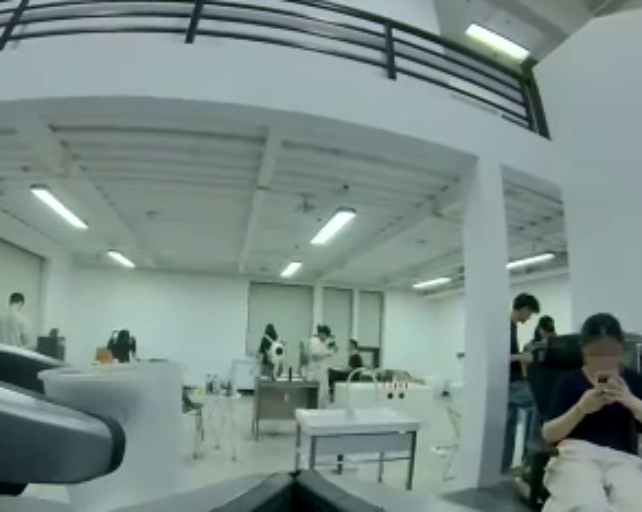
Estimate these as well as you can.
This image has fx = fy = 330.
What's the z-distance of the spot at (x=185, y=254) from the camera?
A) 8.87 m
B) 4.56 m
C) 2.34 m
D) 1.20 m
Answer: B
Who is nearer to the camera, the spot at (x=469, y=53) or the spot at (x=246, y=22)?
A) the spot at (x=469, y=53)
B) the spot at (x=246, y=22)
Answer: B
i need the depth for the spot at (x=318, y=388)
A) 1.97 m
B) 3.91 m
Answer: B
Distance of the spot at (x=185, y=254) relative to the spot at (x=318, y=388)?
A) 9.66 m
B) 2.66 m
C) 6.28 m
D) 4.09 m
Answer: B
